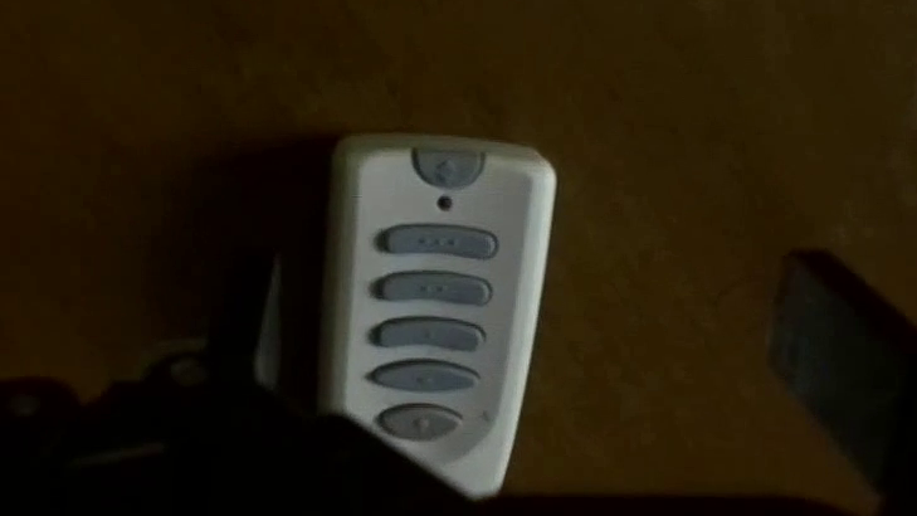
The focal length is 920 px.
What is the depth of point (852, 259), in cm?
23.1
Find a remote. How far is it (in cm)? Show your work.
Position in the image: (433, 286)
Edges: (323, 298), (535, 325)
Size in pixels = √((535 - 323)² + (325 - 298)²) = 214 px
Real size ≈ 5.1 cm
Depth = focal length × real size / size in pixels = 920 × 5.1 / 214 = 21.9 cm
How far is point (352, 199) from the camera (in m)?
0.207
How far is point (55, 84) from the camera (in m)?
0.211
